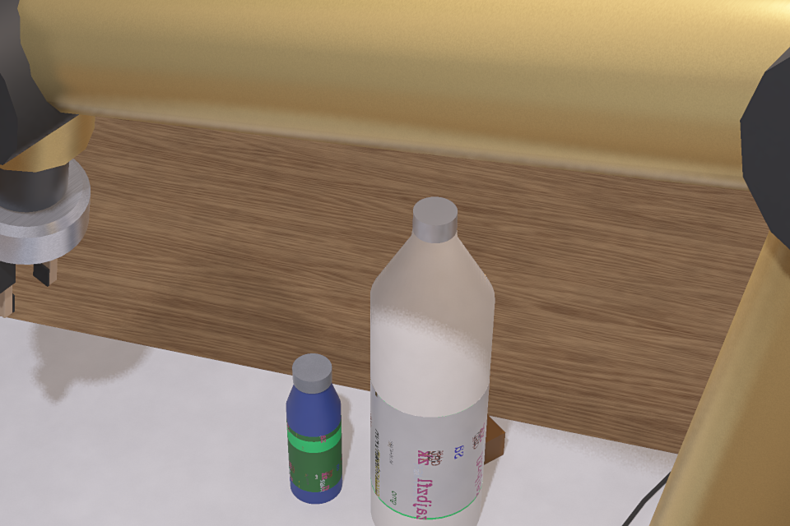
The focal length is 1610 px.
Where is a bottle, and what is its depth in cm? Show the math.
Location: (429, 376)
Edges: (370, 361), (490, 361)
Apparent span = 490 − 370 = 120 px
Actual span ≈ 8.5 cm
Distance = focal length × actual span / apparent span = 1610 × 8.5 / 120 = 114.0 cm
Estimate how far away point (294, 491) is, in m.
1.292
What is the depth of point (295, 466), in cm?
126.7
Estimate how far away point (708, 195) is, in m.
2.903
